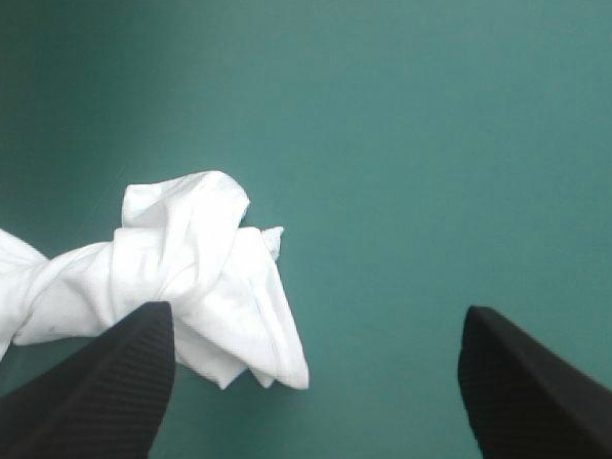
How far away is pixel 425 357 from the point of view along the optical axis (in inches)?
14.19

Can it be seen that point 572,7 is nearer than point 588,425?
No

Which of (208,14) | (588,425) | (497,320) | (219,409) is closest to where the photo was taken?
(588,425)

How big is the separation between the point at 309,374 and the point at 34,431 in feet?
0.949

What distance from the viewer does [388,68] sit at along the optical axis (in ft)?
1.326

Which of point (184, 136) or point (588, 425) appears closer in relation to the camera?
point (588, 425)

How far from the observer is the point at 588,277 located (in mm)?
389

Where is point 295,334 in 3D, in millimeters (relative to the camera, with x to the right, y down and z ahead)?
(-7, 68, 331)

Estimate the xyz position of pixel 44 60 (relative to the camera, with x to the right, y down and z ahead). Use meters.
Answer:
(-0.189, -0.122, 0.367)

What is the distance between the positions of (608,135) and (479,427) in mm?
392

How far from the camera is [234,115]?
0.378 metres

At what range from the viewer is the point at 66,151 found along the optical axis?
0.356 meters

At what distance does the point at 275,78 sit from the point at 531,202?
0.223 metres

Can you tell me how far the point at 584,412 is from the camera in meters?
0.077

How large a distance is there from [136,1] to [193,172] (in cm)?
14.4

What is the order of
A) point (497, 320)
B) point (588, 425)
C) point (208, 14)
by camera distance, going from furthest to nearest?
1. point (208, 14)
2. point (497, 320)
3. point (588, 425)

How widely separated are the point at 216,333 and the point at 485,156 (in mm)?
247

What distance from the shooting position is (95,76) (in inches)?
14.56

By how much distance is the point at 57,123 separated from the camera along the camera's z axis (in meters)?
0.359

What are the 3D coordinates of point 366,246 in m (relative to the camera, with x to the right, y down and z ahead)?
(0.044, 0.012, 0.371)

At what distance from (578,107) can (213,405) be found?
1.213ft

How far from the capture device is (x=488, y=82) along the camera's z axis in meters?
0.414

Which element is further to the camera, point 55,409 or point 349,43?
point 349,43
